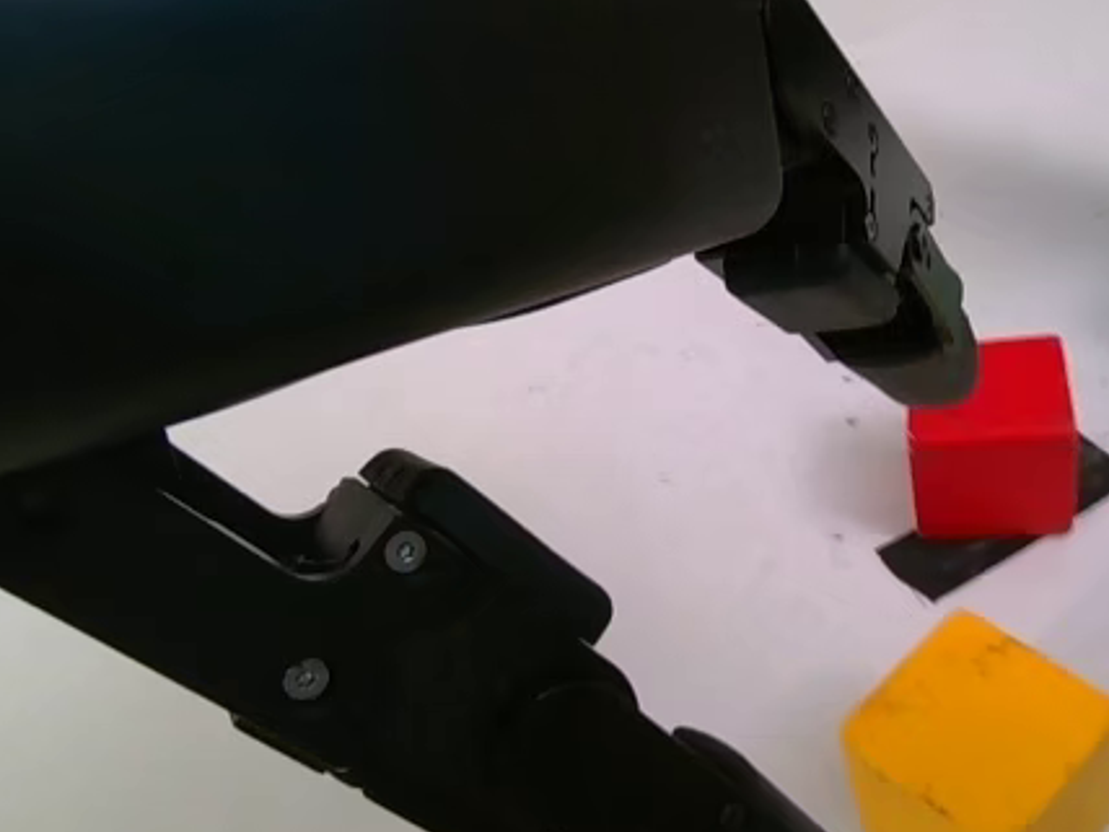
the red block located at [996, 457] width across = 46 mm
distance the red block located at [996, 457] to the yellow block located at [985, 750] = 102 mm
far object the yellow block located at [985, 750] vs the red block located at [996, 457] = the red block
